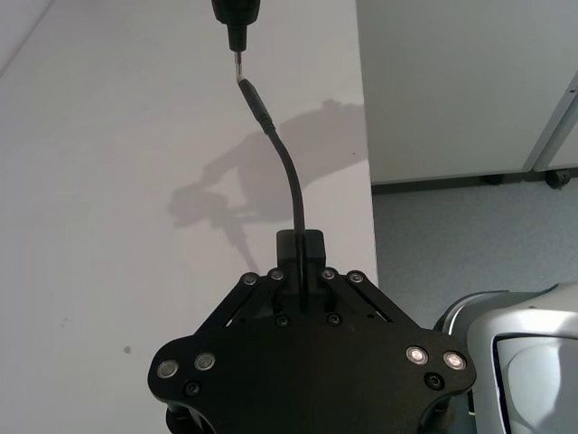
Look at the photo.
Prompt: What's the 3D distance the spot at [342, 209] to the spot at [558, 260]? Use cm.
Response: 148 cm

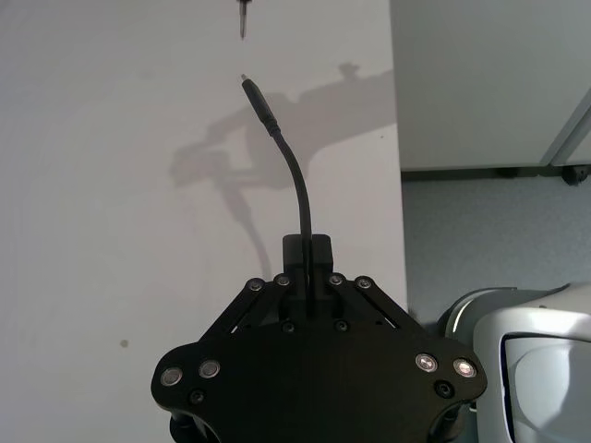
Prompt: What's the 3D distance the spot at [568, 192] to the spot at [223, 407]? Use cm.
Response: 184 cm

